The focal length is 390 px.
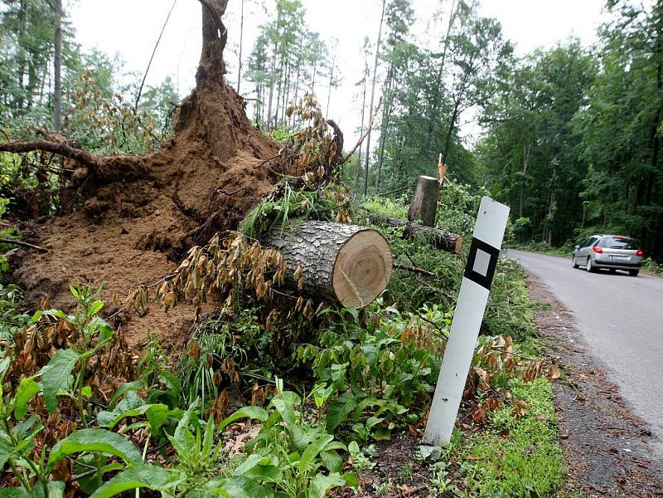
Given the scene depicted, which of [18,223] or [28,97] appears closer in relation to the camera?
[18,223]

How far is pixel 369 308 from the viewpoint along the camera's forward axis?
391 cm

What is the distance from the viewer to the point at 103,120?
228 inches

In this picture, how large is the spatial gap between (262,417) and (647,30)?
2659 cm

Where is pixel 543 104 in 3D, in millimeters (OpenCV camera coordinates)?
(18580, -12690, 34656)

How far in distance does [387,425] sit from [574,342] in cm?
291

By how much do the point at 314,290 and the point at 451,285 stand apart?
3.06m

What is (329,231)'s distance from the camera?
10.7 ft

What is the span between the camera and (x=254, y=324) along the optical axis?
10.6 ft

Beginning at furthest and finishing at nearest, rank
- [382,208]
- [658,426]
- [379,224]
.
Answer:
[382,208] → [379,224] → [658,426]

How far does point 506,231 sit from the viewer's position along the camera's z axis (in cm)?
1097

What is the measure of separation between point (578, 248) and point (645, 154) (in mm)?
12046

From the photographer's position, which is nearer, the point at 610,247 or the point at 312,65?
the point at 610,247

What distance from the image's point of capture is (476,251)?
2.20 metres

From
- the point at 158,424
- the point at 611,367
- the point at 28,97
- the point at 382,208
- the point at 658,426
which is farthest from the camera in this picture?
the point at 28,97

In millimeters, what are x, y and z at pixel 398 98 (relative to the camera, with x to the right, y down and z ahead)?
(4318, -9735, 25562)

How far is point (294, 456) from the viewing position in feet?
6.47

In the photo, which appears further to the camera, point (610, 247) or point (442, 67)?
point (442, 67)

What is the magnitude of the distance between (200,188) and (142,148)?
7.05ft

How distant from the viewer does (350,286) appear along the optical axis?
3082 mm

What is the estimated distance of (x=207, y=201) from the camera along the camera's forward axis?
174 inches

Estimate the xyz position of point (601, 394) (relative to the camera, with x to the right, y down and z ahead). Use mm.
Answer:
(2088, 1126, 3057)

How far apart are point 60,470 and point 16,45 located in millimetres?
16926
